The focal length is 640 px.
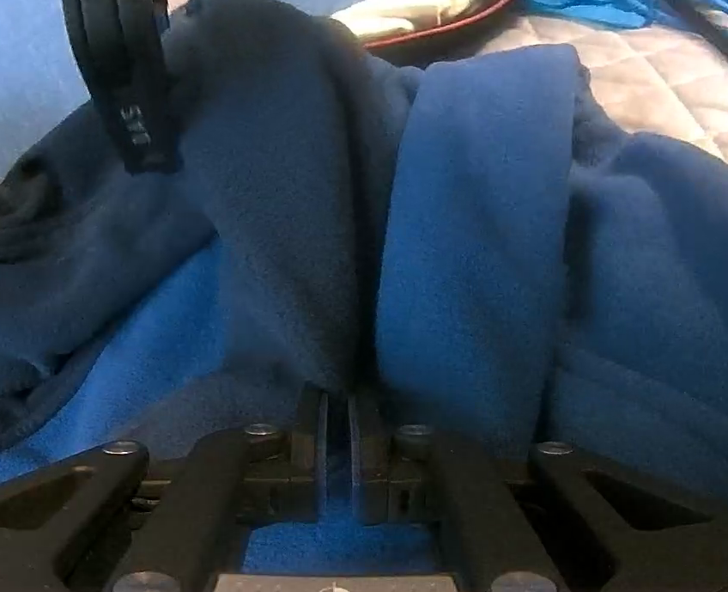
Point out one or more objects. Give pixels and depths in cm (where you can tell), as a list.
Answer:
- blue fleece jacket [682,293]
- quilted bed cover [724,104]: 23.0 cm

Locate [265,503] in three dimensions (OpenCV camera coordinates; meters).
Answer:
(-0.015, 0.033, 0.098)

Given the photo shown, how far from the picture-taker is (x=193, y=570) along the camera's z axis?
0.064 meters

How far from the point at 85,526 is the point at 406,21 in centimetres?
33.6

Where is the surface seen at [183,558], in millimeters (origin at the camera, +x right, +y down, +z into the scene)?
(-20, 30, 66)

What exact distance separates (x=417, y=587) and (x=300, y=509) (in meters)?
0.041

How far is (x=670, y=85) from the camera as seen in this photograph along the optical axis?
10.03 inches

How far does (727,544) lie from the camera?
0.064 meters

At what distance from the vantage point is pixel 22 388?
23.3 centimetres

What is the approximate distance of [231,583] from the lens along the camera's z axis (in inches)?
2.46

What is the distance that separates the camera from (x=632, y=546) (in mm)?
66

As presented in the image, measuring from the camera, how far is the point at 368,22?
34.7cm

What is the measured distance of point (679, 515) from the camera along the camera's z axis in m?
0.074
